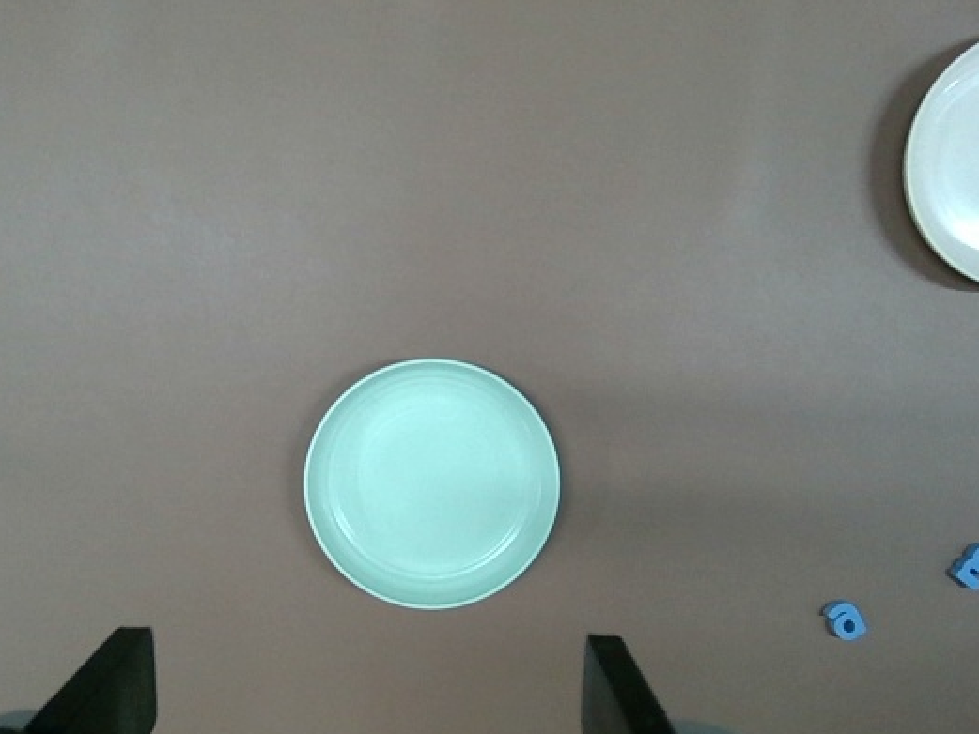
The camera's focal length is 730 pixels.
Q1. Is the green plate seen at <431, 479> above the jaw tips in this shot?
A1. Yes.

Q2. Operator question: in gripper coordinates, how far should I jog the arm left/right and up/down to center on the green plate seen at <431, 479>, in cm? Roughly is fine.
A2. It's 2cm right and 4cm down.

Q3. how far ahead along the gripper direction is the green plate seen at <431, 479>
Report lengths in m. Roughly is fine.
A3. Close to 0.43m.

